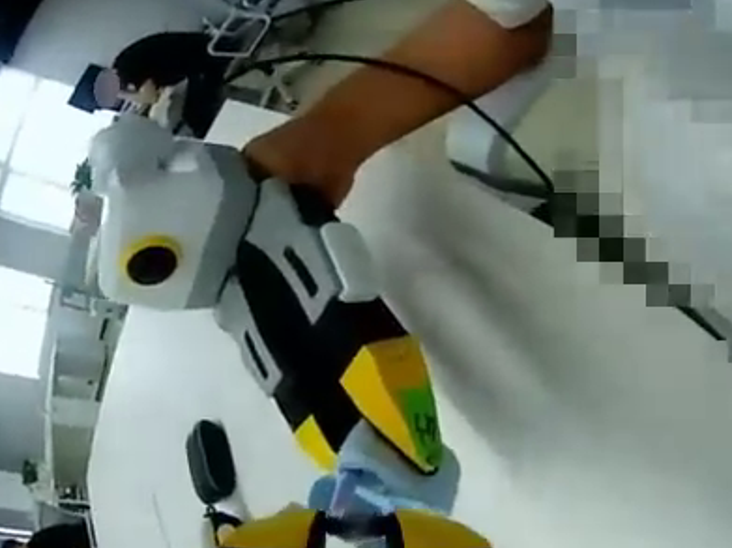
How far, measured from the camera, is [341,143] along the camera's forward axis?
221 millimetres

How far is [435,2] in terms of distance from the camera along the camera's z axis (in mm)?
1617

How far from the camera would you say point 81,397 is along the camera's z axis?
11.936ft

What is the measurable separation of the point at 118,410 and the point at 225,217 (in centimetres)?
77.4

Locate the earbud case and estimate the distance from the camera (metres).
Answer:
(388, 490), 0.121 metres

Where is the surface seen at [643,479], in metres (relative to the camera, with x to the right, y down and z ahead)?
(0.131, 0.090, 0.131)

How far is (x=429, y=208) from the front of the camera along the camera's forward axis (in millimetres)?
273

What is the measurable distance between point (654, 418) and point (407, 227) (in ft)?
0.666

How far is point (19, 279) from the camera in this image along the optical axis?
3.352 m

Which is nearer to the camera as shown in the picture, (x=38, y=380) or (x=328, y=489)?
(x=328, y=489)

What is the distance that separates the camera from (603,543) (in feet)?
0.428

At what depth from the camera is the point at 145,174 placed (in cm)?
14.0

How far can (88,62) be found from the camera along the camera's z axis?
2.935 metres

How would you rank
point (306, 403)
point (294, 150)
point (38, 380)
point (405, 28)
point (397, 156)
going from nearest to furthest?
point (306, 403) → point (294, 150) → point (397, 156) → point (405, 28) → point (38, 380)

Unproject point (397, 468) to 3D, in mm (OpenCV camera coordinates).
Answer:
(11, 66, 124)

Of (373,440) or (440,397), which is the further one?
(440,397)

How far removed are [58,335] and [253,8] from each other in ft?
13.942
